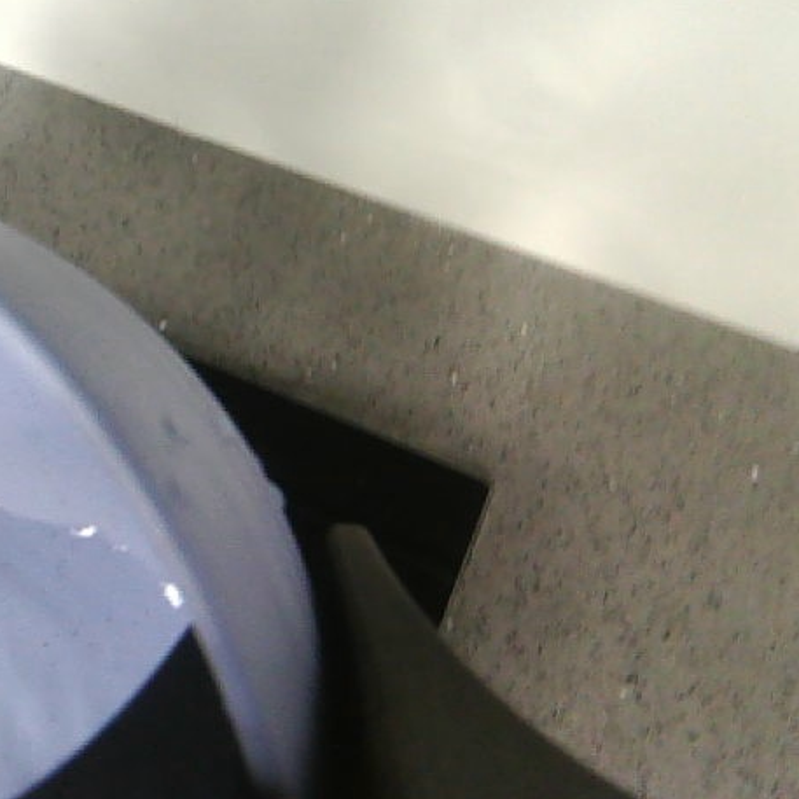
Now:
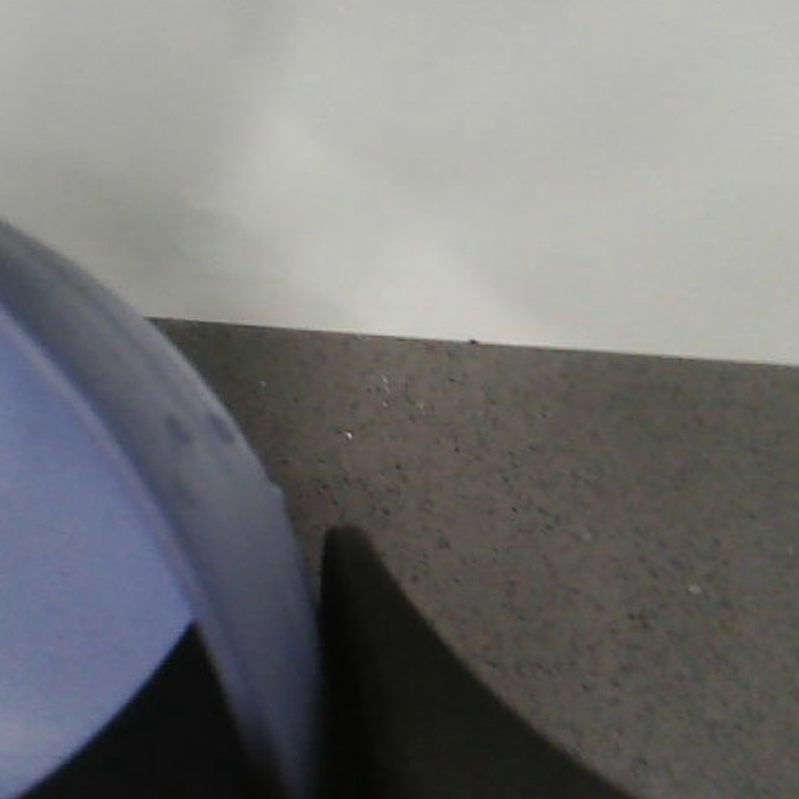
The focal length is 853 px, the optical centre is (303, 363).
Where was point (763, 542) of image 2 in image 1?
out of view
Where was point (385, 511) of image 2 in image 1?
[640, 528]
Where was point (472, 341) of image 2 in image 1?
[794, 350]
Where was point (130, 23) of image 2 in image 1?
out of view
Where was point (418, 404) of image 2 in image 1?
[708, 409]
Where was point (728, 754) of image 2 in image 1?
out of view
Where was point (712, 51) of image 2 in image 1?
out of view
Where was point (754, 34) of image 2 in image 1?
out of view
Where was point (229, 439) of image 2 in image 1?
moved
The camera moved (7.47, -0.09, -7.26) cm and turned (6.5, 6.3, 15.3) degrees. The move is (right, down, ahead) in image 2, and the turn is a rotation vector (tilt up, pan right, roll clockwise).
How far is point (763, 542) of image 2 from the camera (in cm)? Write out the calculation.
In image 1: out of view, so can't triangulate
Estimated depth ≈ 40.6 cm
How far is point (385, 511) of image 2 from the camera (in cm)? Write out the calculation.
In image 1: (640, 528)
Lens distortion: small
Corrected for the turn = (640, 528) rotated by (-6.5, -6.3, -15.3) degrees = (586, 539)
Shift in x = 586 - 385 = 201 px
Pixels from centre = 586 - 303 = 283 px
Depth = (focal length * move right - pixels from centre * move ahead) / shift = (853 * 7.47 - 283 * (-7.26)) / 201 = (6371.91 - (-2054.58)) / 201 = 8426.49 / 201 = 41.9 cm
